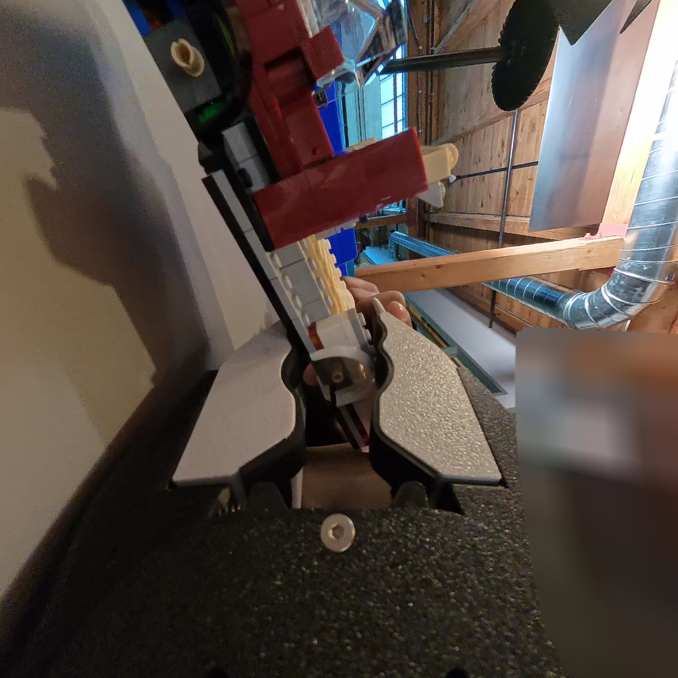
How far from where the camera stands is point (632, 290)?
1.626 m

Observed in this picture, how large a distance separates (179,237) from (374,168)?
0.090 metres

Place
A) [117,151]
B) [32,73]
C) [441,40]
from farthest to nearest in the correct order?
[441,40] > [117,151] > [32,73]

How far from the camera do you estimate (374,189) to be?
0.251 feet

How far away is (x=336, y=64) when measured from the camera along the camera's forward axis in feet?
0.221

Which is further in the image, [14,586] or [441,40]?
[441,40]

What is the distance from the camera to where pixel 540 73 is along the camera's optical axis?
1.169m

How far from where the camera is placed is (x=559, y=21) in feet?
1.618

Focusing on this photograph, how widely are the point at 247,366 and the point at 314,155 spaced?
0.216 ft

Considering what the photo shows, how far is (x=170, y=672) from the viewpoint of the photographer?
36 mm

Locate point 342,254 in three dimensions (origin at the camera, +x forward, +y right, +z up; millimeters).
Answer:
(367, 5, 109)

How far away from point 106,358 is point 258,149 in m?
0.068

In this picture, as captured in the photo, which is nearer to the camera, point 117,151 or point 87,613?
point 87,613

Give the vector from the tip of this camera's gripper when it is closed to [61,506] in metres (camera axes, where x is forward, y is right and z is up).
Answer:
(-0.086, -0.056, -0.044)

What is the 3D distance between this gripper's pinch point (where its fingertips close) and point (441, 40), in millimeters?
6601

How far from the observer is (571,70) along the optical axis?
162.5 centimetres

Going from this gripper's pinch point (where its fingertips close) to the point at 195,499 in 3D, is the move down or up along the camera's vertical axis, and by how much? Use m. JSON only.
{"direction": "down", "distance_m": 0.043}

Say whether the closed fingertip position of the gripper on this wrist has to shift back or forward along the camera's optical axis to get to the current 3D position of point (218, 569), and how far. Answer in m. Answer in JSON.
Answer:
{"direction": "back", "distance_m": 0.099}

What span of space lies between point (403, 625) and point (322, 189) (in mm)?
89

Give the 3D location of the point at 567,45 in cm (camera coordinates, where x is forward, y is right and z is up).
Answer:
(157.4, 126.4, 162.5)

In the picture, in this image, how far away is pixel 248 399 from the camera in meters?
0.082

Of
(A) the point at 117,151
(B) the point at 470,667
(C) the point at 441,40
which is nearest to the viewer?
(B) the point at 470,667

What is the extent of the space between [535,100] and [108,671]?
4.365 m

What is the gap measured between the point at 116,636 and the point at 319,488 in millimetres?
311

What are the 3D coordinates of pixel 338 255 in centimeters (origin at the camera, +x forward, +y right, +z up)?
(36.8, -0.1, 10.8)

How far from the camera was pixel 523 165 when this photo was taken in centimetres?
334.0

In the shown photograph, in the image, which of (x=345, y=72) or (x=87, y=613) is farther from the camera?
(x=345, y=72)
